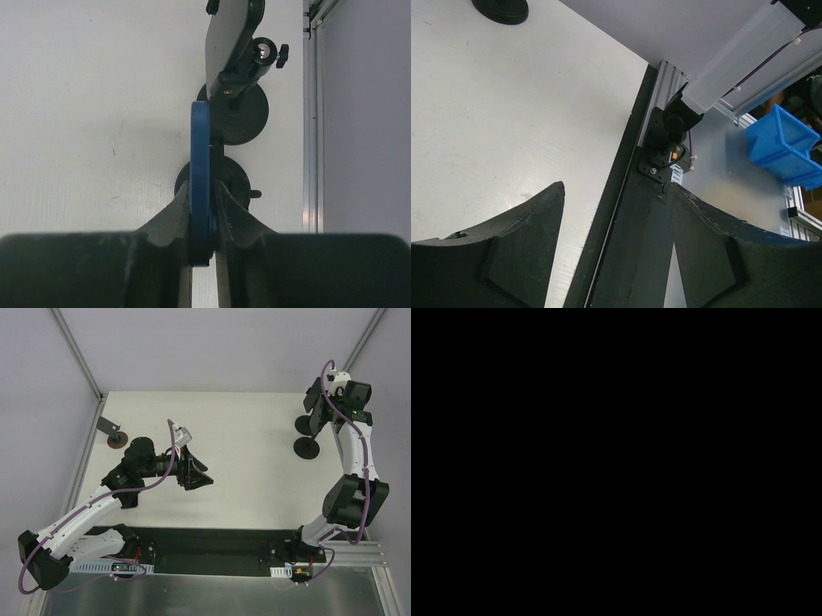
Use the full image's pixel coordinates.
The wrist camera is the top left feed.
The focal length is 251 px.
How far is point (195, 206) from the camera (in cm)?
10.1
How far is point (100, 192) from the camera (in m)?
0.370
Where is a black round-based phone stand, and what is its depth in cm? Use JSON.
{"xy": [240, 118], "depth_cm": 37.9}
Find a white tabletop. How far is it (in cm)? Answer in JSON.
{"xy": [77, 95], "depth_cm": 38.2}
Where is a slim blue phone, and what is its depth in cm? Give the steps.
Pixel: (200, 137)
Endpoints: (202, 265), (203, 101)
Span in pixels = √((203 - 202)² + (265 - 101)²) = 164 px
Physical span ≈ 6.9 cm
Distance from the camera = focal length · physical span / span in pixels = 251 · 6.9 / 164 = 10.6 cm
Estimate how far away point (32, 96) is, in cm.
37.7
